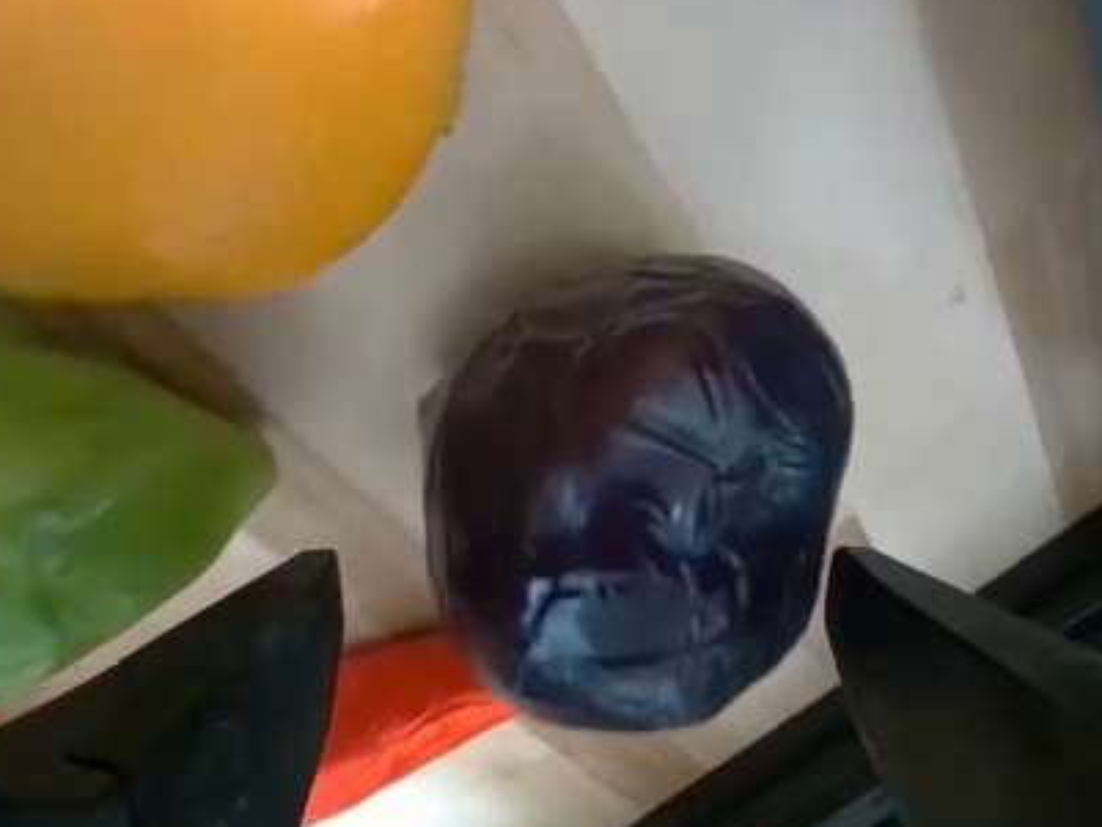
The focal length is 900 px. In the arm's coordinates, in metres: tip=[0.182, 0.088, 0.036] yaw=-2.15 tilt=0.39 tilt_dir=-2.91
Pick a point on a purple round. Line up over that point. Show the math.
Purple round: pixel (636, 493)
Going straight down, the gripper lands at: (589, 590)
Error right in the picture ≈ 0.007 m
Error up in the picture ≈ 0.012 m
Picture right, in the arm's axes = (cos(yaw), sin(yaw)) = (cos(-2.15), sin(-2.15)) = (-0.547, -0.837)
Picture up, in the arm's axes = (-sin(yaw), cos(yaw)) = (0.837, -0.547)
Move = error right × picture right + error up × picture up = 0.007 × (-0.547, -0.837) + 0.012 × (0.837, -0.547) = (0.006, -0.012) m
Goal = tip + move = (0.182, 0.088) + (0.006, -0.012) = (0.188, 0.076) m
Length of the move = √(0.006² + (-0.012)²) = 0.013 m
Lined up before the move (within 0.02 m)? 0.013 < 0.02, so yes
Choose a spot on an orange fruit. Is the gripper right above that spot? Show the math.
Orange fruit: pixel (56, 78)
Going straight down, the gripper lands at: (589, 590)
Error right in the picture ≈ -0.043 m
Error up in the picture ≈ 0.064 m
Picture right, in the arm's axes = (cos(yaw), sin(yaw)) = (cos(-2.15), sin(-2.15)) = (-0.547, -0.837)
Picture up, in the arm's axes = (-sin(yaw), cos(yaw)) = (0.837, -0.547)
Move = error right × picture right + error up × picture up = -0.043 × (-0.547, -0.837) + 0.064 × (0.837, -0.547) = (0.077, 0.001) m
Goal = tip + move = (0.182, 0.088) + (0.077, 0.001) = (0.259, 0.089) m
Length of the move = √(0.077² + 0.001²) = 0.077 m
Lined up (within 0.02 m)? 0.077 ≥ 0.02, so no
